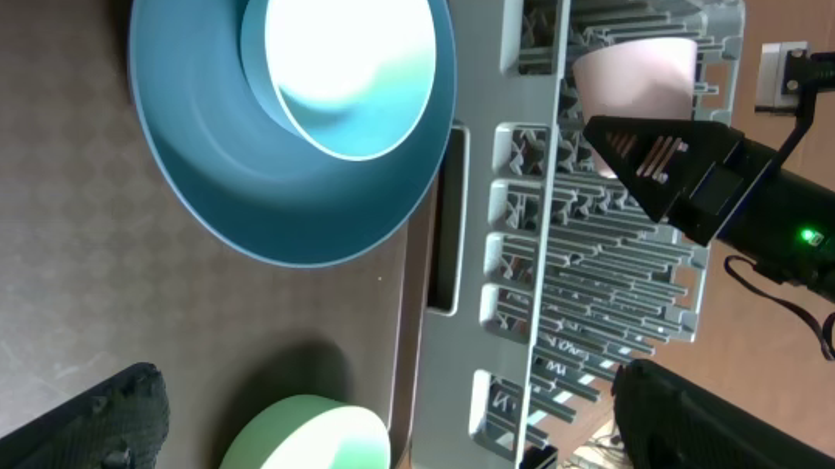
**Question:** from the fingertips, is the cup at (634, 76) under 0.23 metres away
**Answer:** No.

